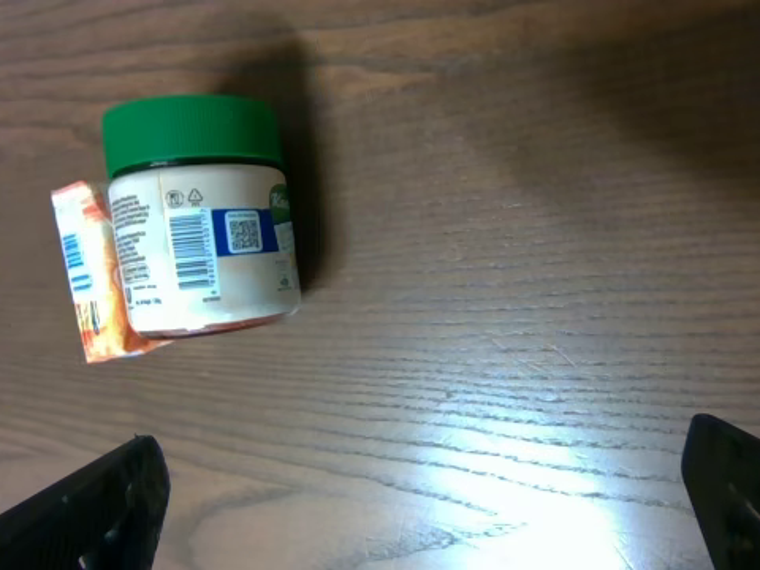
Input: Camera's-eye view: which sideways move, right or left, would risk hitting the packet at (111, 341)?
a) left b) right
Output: a
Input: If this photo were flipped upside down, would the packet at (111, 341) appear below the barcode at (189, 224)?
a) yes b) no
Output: b
